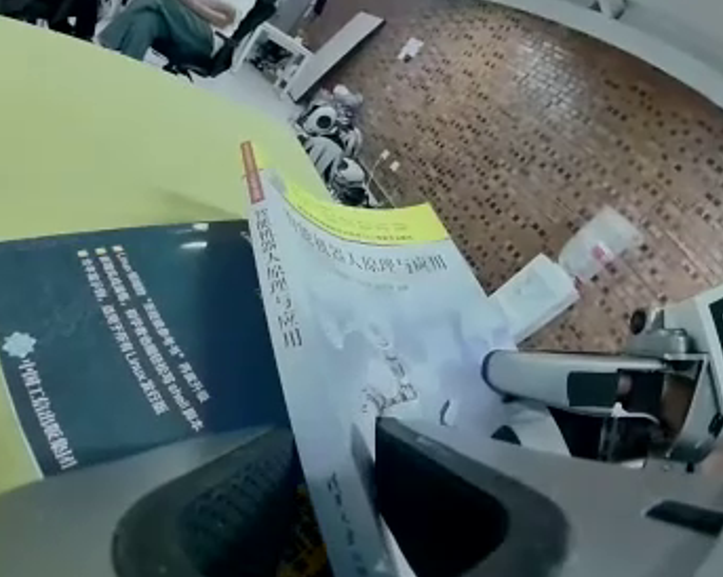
If I drew a straight line from the held book @ (108, 333) to the surface at (357, 68), how long would it be? Use meters. Leave out the unit.
Answer: 4.89
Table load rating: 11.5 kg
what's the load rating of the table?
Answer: The table's load rating is 11.5 kg.
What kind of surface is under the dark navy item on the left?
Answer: a yellow-green tabletop
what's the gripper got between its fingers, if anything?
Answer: a pale book with a yellow-topped cover
Tell me by how much the surface at (287, 112) is farther from the camera than the surface at (205, 316). Use meters. Leave out the unit.
Answer: 3.28
Estimate the camera's range to the held book @ (108, 333). Use meters. Leave out the unit.
Answer: 0.09
Check if the surface at (127, 241) is closer to camera than the surface at (336, 47).
Answer: Yes.
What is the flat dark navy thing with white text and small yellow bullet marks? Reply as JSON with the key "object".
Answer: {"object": "book"}
